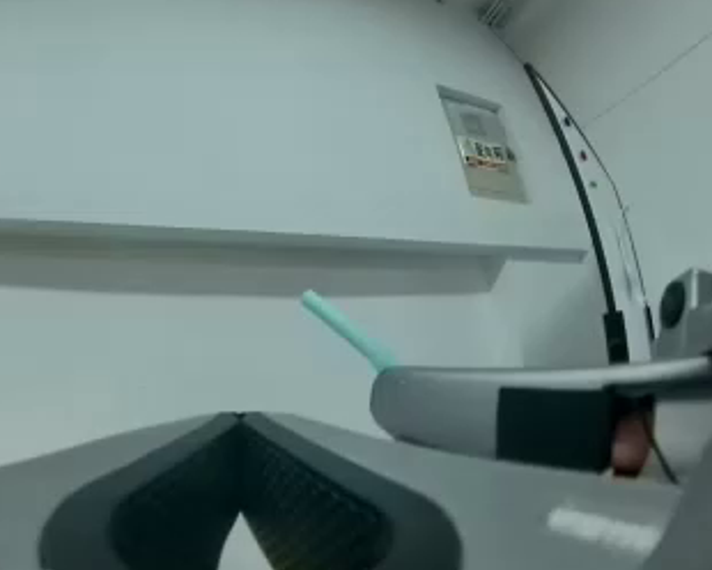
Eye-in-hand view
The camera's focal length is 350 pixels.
**What is the true 3D distance from the white wall located at [63, 99] to the small paper notice located at [481, 141]? Use mm. Answer in JSON.**
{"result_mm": 1616}

**Check if the point at [536, 185] is closer to camera than the white wall located at [63, 99]. Answer in JSON.**
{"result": false}

**Which of the point at [499, 166] or the point at [122, 401] is the shorter distance from the camera? Answer in JSON.**
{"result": "point at [122, 401]"}

**What's the spatial distance between the point at [8, 428] and the point at [536, 185]? Use mm. Answer in JSON.**
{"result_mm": 2147}

**How far is the small paper notice located at [481, 141] from where the picture was taken? Use mm. Answer in JSON.**
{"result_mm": 1500}

**Nearer to camera: the point at [368, 251], or the point at [322, 235]? Answer in JSON.**
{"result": "point at [322, 235]"}

